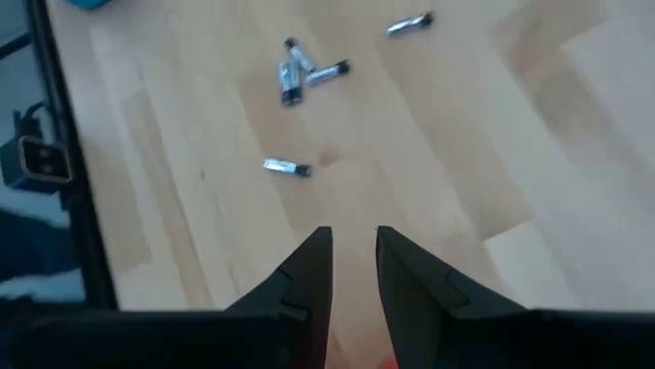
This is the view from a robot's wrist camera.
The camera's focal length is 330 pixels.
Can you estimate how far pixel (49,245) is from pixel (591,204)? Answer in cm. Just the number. 51.1
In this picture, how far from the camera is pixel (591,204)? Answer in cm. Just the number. 26.1
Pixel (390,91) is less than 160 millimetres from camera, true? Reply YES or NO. NO
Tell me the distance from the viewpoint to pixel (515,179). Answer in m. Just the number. 0.276
